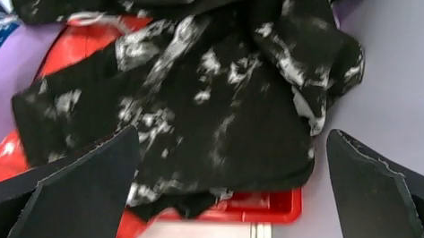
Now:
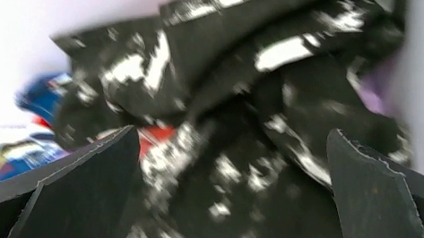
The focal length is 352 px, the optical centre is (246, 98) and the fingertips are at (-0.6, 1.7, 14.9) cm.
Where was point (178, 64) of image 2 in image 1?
out of view
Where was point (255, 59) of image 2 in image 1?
out of view
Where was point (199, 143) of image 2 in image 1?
[195, 35]
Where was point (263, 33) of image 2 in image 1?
out of view
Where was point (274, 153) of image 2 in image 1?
[252, 54]
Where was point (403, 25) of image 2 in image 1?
out of view
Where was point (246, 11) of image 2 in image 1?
out of view
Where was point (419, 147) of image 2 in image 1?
[367, 67]
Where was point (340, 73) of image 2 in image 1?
out of view
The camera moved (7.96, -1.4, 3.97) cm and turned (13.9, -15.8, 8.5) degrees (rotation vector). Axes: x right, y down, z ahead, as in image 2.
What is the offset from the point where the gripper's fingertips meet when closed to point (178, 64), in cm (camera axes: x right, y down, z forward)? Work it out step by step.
Match in image 1: out of view, so can't triangulate
Estimated depth ≈ 22.9 cm
Right of the camera = (x - centre x) * depth / focal length = (178 - 246) * 22.9 / 352 = -4.4 cm
Down from the camera = (y - centre y) * depth / focal length = (64 - 98) * 22.9 / 352 = -2.2 cm
Offset = (right, down, depth) - fingertips = (-4.4, -2.2, 22.9) - (-0.6, 1.7, 14.9) = (-3.8, -3.9, 8.0) cm
Would the fingertips close on that exact spot? no
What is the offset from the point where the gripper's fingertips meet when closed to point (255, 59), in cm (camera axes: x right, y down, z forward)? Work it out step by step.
Match in image 1: out of view, so can't triangulate
Estimated depth ≈ 22.4 cm
Right of the camera = (x - centre x) * depth / focal length = (255 - 246) * 22.4 / 352 = 0.6 cm
Down from the camera = (y - centre y) * depth / focal length = (59 - 98) * 22.4 / 352 = -2.5 cm
Offset = (right, down, depth) - fingertips = (0.6, -2.5, 22.4) - (-0.6, 1.7, 14.9) = (1.2, -4.2, 7.5) cm
Would the fingertips close on that exact spot? no
